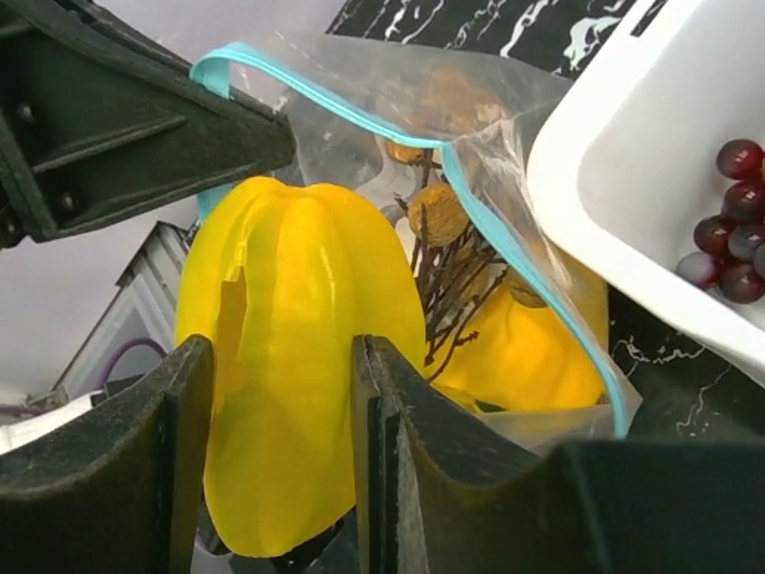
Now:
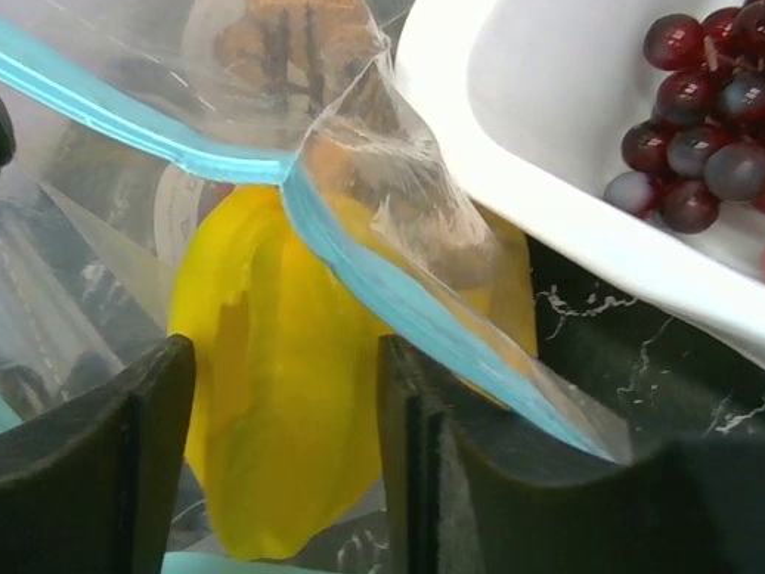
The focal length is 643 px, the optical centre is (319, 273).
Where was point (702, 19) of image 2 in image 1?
out of view
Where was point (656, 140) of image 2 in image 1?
[721, 231]
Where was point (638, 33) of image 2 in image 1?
[714, 149]
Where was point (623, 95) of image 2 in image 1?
[700, 194]
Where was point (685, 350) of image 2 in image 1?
[735, 397]
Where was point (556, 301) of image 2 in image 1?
[632, 349]
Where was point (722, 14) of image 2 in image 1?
out of view
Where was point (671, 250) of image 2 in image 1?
[703, 301]
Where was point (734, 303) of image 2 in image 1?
[740, 338]
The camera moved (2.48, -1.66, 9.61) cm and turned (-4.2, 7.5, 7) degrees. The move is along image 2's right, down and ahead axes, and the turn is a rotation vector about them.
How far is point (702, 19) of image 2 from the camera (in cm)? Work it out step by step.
In image 1: out of view, so can't triangulate
Estimated depth ≈ 26.3 cm
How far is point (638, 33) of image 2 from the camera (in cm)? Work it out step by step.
In image 1: (714, 149)
Lens distortion: small
With the camera's turn undone = (714, 149) rotated by (4.2, -7.5, -7) degrees = (593, 69)
Shift in x = 593 − 638 = -45 px
Pixels from centre = 593 − 319 = 274 px
Depth = (focal length × move right − pixels from centre × move ahead) ÷ shift = (643 × 2.48 − 274 × 9.61) ÷ (-45) = (1594.64 − 2633.14) ÷ (-45) = -1038.5 ÷ (-45) = 23.1 cm
